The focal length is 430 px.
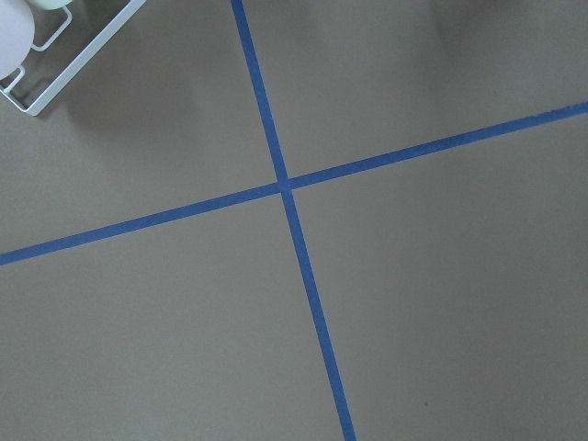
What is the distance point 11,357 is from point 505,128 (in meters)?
0.482

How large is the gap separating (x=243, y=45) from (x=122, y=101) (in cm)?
11.9

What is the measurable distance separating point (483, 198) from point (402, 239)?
0.080 meters

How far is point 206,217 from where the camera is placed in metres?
0.378

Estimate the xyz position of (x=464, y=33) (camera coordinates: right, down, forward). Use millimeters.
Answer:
(151, -169, 379)

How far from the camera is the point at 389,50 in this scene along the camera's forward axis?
379 millimetres

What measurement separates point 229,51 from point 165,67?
5.8 centimetres

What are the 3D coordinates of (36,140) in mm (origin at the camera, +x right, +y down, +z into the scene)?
(-230, -74, 380)

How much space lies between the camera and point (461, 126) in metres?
0.377

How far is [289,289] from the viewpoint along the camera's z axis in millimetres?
375

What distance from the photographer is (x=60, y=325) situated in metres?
0.377

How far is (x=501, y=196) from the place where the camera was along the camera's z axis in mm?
376

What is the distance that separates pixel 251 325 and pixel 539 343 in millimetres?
253

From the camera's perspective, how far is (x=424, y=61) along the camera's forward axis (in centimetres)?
37.9

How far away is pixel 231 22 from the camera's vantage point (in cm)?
38.1

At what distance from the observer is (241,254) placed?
376mm

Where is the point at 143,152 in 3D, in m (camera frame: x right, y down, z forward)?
(-0.134, -0.062, 0.379)

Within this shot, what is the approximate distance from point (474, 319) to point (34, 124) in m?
0.426
